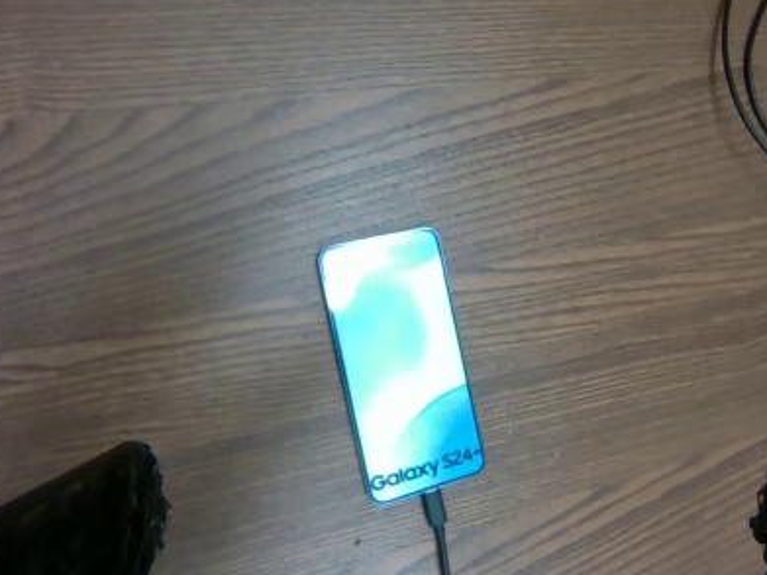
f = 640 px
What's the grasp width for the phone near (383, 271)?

approx. 0.074 metres

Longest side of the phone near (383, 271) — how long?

approx. 0.157 metres

